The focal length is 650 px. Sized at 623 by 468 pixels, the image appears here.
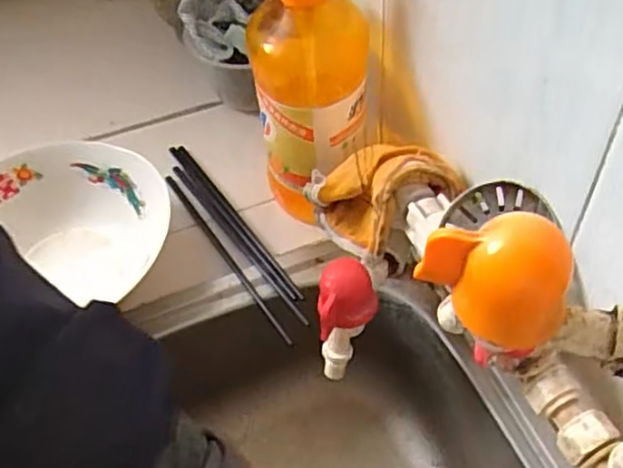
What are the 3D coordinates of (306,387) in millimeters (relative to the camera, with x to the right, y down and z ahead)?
(-4, 151, 650)

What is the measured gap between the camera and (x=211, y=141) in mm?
693

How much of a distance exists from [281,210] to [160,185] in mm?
113

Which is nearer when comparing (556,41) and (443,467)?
(556,41)

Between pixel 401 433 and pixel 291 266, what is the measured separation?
7.62 inches

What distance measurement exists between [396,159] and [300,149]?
107 mm

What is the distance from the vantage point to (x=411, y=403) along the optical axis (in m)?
0.61

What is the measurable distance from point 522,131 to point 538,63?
63 millimetres

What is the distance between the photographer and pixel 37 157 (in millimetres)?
613

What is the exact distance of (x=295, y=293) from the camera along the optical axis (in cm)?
55.8

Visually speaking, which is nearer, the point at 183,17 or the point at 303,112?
the point at 303,112

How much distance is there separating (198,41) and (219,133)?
0.316 ft

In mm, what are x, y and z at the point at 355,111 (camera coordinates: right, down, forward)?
(37, -101, 531)

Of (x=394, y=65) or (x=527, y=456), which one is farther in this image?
(x=394, y=65)

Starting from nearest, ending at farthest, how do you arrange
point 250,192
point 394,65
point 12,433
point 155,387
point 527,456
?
point 12,433 → point 155,387 → point 527,456 → point 394,65 → point 250,192

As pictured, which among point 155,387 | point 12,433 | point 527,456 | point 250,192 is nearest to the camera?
point 12,433

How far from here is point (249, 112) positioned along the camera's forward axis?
28.22 inches

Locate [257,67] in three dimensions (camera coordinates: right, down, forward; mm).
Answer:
(-42, -132, 518)

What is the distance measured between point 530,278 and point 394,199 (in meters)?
0.25

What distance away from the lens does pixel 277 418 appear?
659 mm

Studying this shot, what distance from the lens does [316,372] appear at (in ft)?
2.11

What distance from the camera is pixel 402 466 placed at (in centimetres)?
60.9

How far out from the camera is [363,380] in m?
0.64
